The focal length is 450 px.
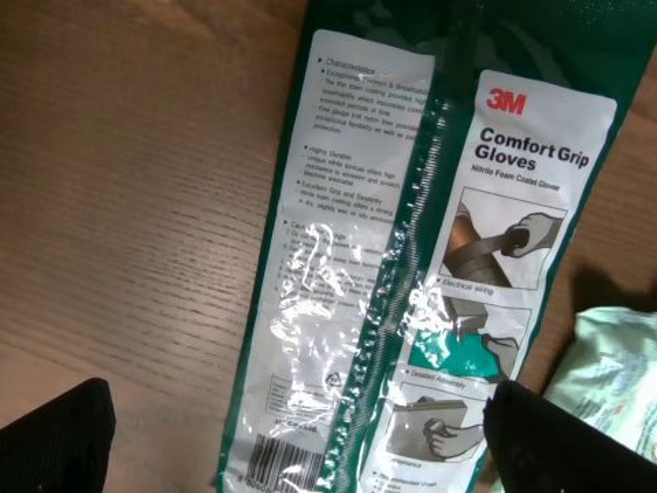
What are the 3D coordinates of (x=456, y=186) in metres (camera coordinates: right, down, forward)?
(0.053, -0.025, 0.189)

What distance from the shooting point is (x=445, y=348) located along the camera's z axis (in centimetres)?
20.7

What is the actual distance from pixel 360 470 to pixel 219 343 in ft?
0.314

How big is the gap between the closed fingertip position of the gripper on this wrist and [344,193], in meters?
0.112

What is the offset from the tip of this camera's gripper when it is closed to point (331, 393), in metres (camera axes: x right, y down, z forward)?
(0.009, 0.037, 0.121)

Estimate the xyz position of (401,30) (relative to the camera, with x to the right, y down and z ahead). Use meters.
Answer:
(0.029, -0.085, 0.178)

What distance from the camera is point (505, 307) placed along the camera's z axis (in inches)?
8.05

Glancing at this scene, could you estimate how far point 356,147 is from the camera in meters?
0.186

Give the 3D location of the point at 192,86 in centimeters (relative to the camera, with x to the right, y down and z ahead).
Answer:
(-6.0, -7.0, 19.1)

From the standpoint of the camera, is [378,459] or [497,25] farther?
[378,459]

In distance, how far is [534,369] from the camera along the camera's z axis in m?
0.233

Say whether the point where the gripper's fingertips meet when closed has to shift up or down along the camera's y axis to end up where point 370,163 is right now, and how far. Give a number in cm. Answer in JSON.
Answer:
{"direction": "up", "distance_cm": 6.8}

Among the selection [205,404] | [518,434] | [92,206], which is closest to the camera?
[518,434]

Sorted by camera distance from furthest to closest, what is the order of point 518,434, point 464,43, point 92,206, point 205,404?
1. point 205,404
2. point 92,206
3. point 464,43
4. point 518,434

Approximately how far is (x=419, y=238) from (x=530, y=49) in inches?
3.41

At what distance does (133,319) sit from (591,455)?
0.208 metres

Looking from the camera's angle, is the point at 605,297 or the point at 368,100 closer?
the point at 368,100

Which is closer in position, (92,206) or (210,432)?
(92,206)

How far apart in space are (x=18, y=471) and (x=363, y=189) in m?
0.152

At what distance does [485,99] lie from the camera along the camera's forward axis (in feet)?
0.601

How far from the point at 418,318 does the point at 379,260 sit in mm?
32

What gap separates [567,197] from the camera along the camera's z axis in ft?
0.643

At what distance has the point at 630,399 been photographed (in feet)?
0.687

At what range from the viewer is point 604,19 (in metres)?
0.183

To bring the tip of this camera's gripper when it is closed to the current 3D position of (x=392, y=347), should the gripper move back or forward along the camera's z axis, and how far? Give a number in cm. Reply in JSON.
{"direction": "forward", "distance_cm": 11.2}

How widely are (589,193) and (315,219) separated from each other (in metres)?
0.125

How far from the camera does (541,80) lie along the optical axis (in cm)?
18.4
